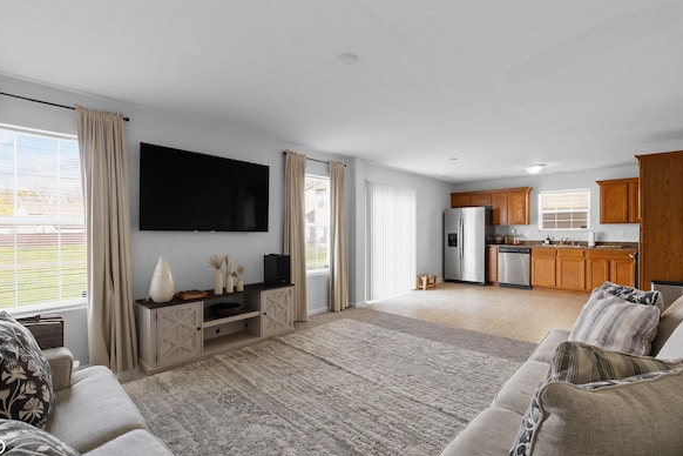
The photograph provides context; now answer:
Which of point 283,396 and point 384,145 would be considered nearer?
point 283,396

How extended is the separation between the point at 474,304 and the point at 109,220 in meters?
5.49

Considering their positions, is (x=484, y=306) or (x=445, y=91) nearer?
(x=445, y=91)

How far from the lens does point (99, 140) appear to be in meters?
3.02

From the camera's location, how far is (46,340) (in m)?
2.02

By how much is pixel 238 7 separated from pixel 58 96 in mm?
2195

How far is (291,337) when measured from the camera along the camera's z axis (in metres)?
4.02

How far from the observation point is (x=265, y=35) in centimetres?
214

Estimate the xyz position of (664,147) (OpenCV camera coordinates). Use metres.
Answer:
(4.74, -1.18, 5.04)

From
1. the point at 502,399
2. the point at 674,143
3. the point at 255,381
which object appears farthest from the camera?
the point at 674,143

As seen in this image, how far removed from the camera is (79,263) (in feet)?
10.2

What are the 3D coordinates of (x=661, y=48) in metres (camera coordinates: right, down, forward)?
(2.18, -1.22, 2.33)

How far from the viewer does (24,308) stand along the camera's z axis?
282cm

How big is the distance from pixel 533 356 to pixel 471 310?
3.33 m

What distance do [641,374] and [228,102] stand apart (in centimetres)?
345

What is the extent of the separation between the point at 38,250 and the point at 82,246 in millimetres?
320

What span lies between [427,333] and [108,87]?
14.1ft

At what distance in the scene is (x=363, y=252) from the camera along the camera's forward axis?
5.91 meters

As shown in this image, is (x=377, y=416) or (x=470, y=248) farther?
(x=470, y=248)

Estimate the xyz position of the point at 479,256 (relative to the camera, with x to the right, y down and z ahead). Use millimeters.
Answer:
(3206, 664, 7931)

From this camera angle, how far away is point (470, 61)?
2497mm

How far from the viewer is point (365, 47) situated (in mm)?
2292

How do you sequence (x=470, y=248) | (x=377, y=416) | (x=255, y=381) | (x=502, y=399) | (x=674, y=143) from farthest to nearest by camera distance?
(x=470, y=248) > (x=674, y=143) > (x=255, y=381) > (x=377, y=416) > (x=502, y=399)
